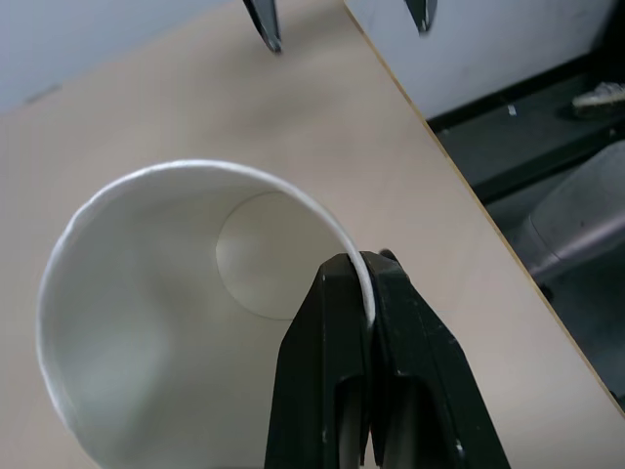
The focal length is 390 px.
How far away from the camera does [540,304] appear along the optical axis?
27.3 cm

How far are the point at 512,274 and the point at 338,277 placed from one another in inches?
10.19

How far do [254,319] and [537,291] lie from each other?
0.744 ft

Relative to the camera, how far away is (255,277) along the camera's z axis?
0.483 feet

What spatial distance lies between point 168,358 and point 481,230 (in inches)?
10.73

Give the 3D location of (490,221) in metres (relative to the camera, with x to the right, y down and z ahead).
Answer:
(0.145, -0.012, 0.310)

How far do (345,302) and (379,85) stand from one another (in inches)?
14.95

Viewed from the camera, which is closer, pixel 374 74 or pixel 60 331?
pixel 60 331

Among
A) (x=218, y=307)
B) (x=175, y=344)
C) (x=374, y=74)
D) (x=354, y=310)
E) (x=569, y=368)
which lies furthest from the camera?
(x=374, y=74)

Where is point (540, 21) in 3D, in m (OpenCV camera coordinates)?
(0.574, -0.540, 0.949)

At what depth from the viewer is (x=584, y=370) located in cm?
24.8

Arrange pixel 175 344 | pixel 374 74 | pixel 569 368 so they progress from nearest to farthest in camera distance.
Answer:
pixel 175 344 → pixel 569 368 → pixel 374 74

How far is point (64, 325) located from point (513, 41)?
1188 mm

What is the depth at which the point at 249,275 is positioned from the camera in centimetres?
14.7

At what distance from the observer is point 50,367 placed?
0.239 feet

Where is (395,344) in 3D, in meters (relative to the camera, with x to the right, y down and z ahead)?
(0.013, 0.017, 0.061)

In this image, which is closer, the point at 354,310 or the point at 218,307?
the point at 354,310

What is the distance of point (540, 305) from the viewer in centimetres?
27.2

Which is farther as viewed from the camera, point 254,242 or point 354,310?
point 254,242

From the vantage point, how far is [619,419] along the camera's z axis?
233 millimetres

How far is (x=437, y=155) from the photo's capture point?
0.348 metres

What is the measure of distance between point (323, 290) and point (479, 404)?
31mm

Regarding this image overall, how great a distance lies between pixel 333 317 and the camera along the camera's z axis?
6.5 centimetres
